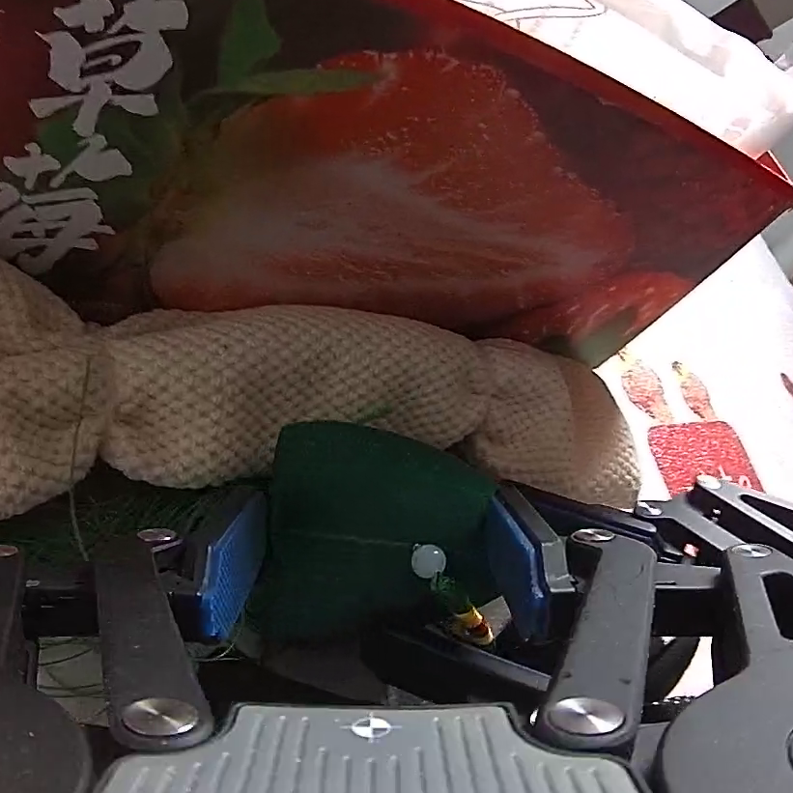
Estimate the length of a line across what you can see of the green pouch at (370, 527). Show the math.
Actual span: about 4.6 cm
Opposite edges: (369, 426), (371, 626)
Span in the image = sqrt((371 - 369)^2 + (626 - 426)^2) = 200 px
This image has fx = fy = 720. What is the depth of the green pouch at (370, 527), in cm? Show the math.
Distance = focal length * actual span / span in the image = 720 * 4.6 / 200 = 16.6 cm
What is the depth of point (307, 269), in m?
0.208
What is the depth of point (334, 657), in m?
0.154
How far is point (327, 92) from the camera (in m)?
0.155
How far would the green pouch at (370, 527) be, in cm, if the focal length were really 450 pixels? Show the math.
Distance = focal length * actual span / span in the image = 450 * 4.6 / 200 = 10.3 cm
